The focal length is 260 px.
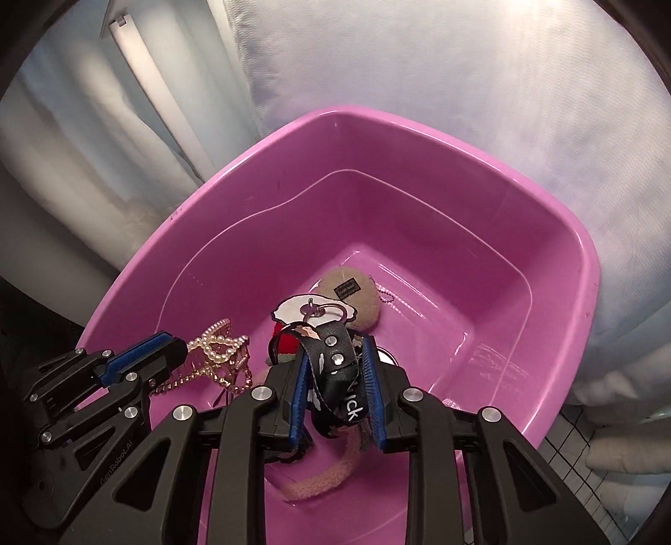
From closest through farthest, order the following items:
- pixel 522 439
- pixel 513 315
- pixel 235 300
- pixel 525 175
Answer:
pixel 522 439
pixel 525 175
pixel 513 315
pixel 235 300

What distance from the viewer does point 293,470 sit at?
23.1 centimetres

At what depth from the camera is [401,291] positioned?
0.978ft

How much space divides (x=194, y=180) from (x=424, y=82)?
0.358 meters

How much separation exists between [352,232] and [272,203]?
117 mm

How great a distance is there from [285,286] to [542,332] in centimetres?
25.6

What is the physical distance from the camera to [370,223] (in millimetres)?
284

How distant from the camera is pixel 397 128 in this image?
6.35 inches

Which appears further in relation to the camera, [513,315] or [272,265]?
[272,265]

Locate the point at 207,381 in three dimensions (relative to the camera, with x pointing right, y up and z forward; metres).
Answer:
(-0.162, -0.119, 0.279)

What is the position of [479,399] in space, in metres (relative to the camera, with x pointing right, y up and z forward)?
(0.093, -0.074, 0.139)

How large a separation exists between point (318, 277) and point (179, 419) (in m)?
0.267

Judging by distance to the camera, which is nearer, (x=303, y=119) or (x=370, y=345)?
(x=370, y=345)

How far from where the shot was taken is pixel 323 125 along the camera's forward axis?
188mm

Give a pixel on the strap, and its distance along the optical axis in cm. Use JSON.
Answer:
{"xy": [336, 369], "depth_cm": 10.7}

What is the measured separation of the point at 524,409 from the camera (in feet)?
0.269

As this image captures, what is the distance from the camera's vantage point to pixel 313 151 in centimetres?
20.4

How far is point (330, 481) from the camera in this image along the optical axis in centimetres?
20.2
